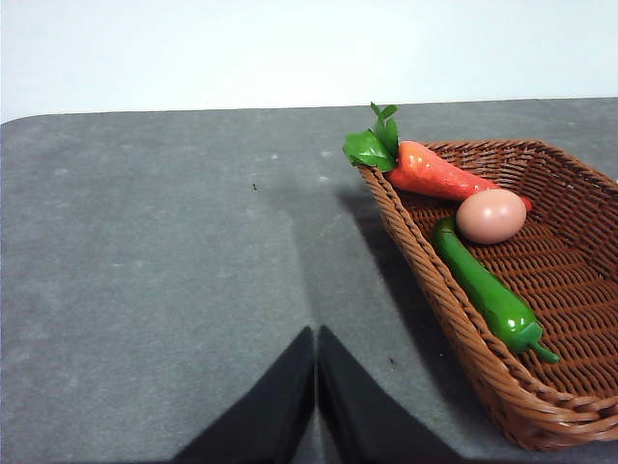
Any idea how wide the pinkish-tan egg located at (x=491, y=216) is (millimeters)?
53 mm, roughly.
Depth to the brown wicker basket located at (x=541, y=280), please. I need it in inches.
I'd say 13.0 in.
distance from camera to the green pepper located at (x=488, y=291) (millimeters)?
Roughly 274 mm from the viewpoint.
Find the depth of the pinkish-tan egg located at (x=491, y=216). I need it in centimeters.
Roughly 34.6 cm from the viewpoint.
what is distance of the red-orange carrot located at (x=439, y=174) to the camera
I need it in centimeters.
Estimated at 37.3 cm.
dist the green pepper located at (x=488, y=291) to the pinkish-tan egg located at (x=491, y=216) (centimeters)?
Straight line: 9.3 cm.
